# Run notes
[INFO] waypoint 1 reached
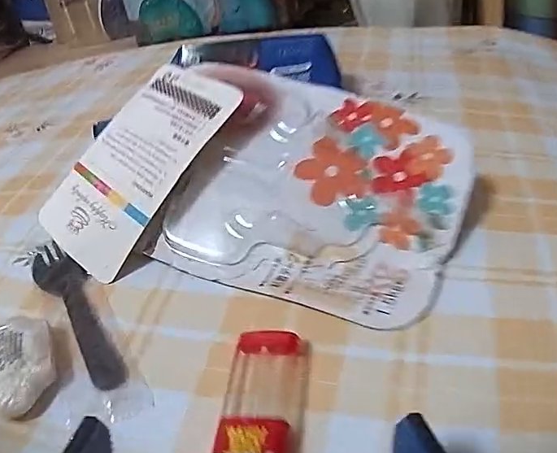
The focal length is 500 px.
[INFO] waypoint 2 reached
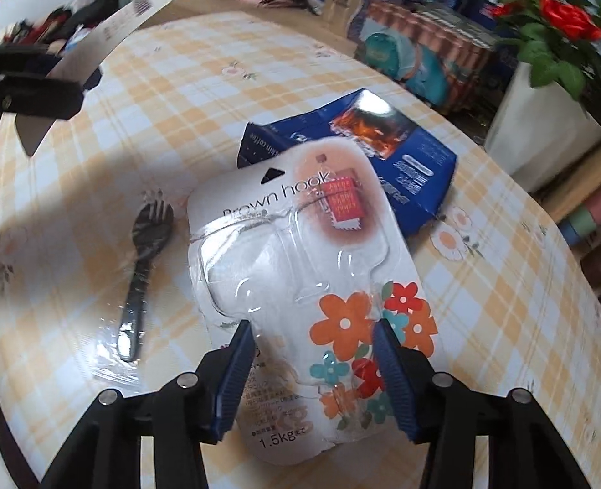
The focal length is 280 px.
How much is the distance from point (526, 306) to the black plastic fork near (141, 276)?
Best guess: 0.317 metres.
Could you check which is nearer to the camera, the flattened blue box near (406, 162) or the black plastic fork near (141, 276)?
The black plastic fork, it seems.
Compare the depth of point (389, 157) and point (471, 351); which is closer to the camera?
The nearer one is point (471, 351).
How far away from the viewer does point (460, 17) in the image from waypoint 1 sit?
Point (460, 17) in the image from waypoint 1 sits about 0.534 metres away.
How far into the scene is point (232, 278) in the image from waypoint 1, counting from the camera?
It's 0.211 metres away.
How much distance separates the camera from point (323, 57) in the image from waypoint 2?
Somewhere near 0.372 metres.
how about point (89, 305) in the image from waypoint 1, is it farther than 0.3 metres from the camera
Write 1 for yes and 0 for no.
0
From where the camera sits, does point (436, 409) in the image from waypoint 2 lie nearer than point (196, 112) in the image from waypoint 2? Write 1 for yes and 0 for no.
1
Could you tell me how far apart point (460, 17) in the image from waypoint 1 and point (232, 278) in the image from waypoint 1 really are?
Somewhere around 0.486 metres.
